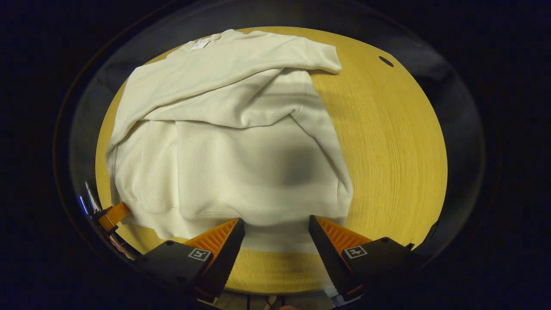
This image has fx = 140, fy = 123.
Along the camera's viewing axis, point (357, 241) is 7.6 centimetres out.
Along the camera's viewing axis, point (368, 156) is 14.7 centimetres out.
Along the camera's viewing axis, point (378, 146) is 15.0 centimetres out.
Along the camera's viewing axis, point (360, 183) is 14.1 centimetres out.
